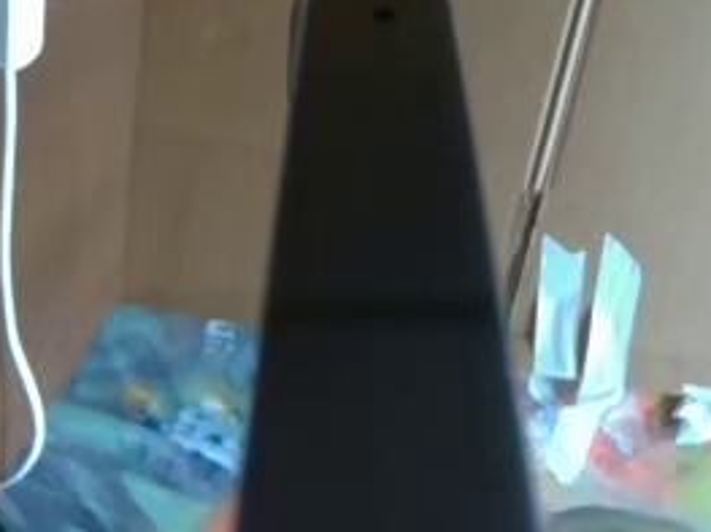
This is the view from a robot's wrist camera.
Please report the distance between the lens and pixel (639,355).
about 103.6 cm
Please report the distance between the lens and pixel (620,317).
about 101.6 cm
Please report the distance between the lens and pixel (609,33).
about 88.6 cm
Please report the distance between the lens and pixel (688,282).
about 99.5 cm
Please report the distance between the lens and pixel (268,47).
about 90.1 cm
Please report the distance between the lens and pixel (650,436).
about 108.2 cm
